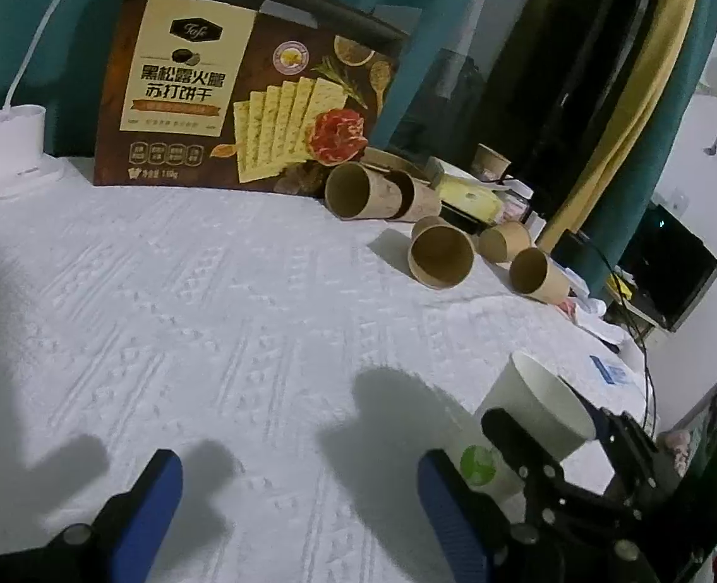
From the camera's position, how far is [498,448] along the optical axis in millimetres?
192

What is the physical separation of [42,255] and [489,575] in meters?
0.332

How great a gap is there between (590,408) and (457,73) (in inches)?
56.63

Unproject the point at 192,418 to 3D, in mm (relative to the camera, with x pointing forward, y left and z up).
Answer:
(188, 89, -68)

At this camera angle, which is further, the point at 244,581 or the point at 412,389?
the point at 412,389

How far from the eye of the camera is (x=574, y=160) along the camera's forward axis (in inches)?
41.64

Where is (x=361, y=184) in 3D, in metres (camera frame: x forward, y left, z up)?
(0.489, -0.007, 0.137)

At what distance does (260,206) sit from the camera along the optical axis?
433mm

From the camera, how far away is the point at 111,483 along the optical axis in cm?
13.8

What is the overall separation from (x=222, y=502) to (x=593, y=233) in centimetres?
129.3

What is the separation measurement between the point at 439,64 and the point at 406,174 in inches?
43.60

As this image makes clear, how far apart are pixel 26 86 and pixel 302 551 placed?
1.839 feet

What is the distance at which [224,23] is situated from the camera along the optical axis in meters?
0.307

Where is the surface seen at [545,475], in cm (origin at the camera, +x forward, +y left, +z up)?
(15.6, -9.3, -8.2)

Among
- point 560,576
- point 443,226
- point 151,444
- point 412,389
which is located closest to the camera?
point 560,576

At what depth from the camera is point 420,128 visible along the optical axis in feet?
4.607

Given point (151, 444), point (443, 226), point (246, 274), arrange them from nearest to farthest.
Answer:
point (151, 444)
point (246, 274)
point (443, 226)

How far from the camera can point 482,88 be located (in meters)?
1.244

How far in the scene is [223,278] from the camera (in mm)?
300

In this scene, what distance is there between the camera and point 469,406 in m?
0.301

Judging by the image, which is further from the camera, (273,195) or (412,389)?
(273,195)

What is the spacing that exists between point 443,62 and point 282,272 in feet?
4.511
